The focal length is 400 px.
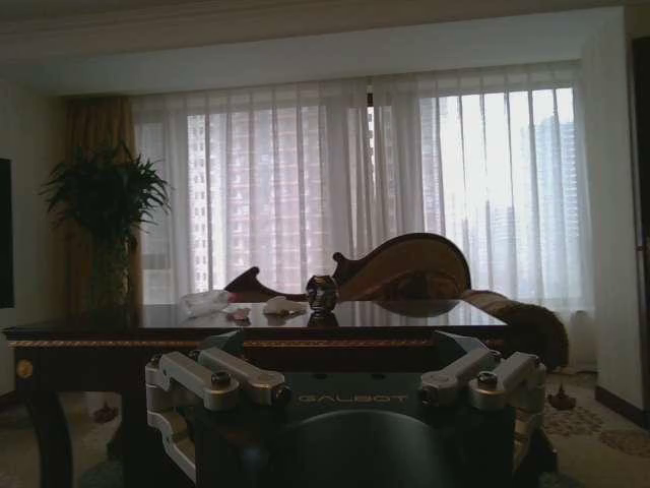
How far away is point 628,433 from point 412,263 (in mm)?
1382

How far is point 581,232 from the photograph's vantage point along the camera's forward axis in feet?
9.607

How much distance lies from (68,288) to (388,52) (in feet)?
9.813

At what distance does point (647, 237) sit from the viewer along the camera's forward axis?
1.934m

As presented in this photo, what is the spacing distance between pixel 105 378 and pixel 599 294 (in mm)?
2642

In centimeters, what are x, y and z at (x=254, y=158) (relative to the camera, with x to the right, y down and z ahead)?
(-52.3, -70.2, 319.7)

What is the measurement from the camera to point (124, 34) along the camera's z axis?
2.390m

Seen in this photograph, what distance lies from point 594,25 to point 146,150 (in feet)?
10.581

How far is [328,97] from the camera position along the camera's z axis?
314.4 cm

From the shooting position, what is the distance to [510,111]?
2.994 m

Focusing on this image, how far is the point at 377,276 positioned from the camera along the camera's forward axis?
7.963 ft

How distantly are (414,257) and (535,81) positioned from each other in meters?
1.788

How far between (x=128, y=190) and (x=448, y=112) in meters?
2.372

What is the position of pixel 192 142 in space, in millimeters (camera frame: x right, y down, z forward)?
(-1045, -844, 3263)

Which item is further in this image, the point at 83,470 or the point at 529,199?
the point at 529,199

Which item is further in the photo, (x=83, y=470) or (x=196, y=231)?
(x=196, y=231)

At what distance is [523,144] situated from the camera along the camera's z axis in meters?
2.974

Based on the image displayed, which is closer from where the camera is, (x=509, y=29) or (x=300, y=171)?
(x=509, y=29)

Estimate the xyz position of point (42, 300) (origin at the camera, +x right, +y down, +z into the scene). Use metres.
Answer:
(-2.101, 0.418, 2.985)

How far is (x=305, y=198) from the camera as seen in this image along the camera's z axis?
3146 mm

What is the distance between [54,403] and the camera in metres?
0.995
